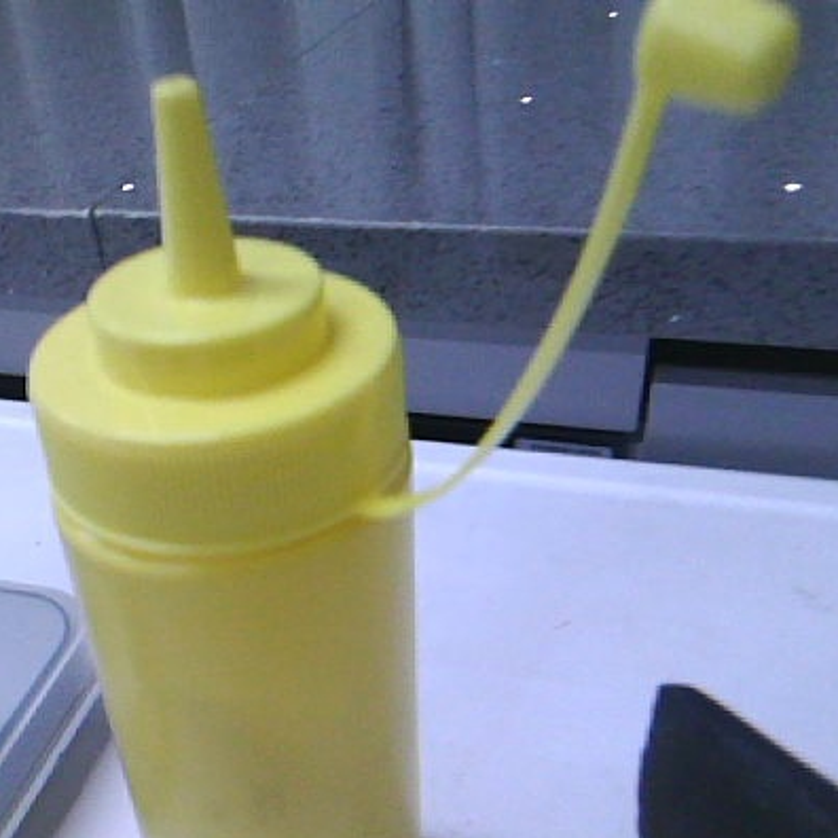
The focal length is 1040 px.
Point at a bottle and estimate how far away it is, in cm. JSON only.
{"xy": [219, 396], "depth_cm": 15.0}
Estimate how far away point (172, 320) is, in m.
0.15
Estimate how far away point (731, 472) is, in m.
0.40
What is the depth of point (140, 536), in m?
0.15
